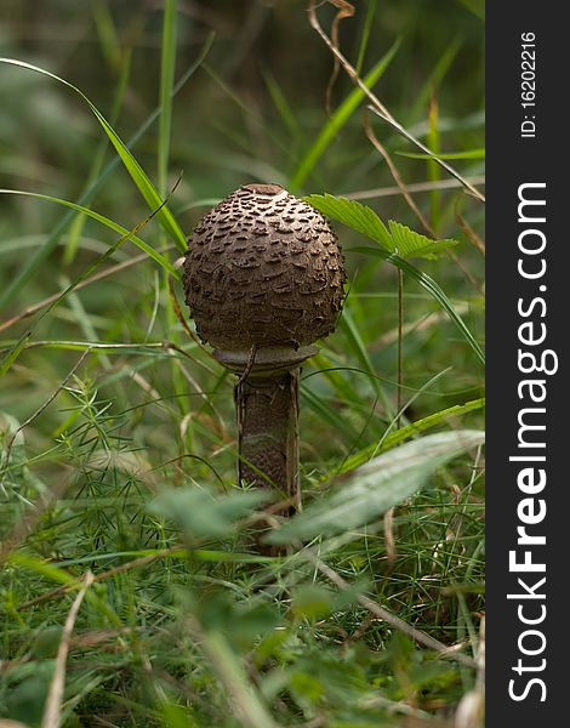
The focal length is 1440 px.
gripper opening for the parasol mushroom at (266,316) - 5.5 centimeters
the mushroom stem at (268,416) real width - 2.4 centimeters
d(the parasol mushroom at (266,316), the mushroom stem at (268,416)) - 5.5 centimeters
